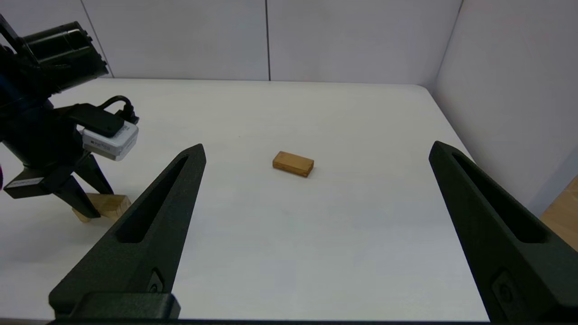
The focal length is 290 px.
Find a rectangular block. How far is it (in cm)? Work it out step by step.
Location: (290, 163)
Opposite edges: (274, 158), (311, 169)
Span in pixels = sqrt((311 - 274)**2 + (169 - 158)**2) = 39 px
Real span ~ 6.0 cm
Distance from the camera = focal length * real span / span in pixels = 290 * 6.0 / 39 = 44.6 cm
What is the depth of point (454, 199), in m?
0.103
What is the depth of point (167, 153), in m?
0.496
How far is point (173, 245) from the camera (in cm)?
8.9
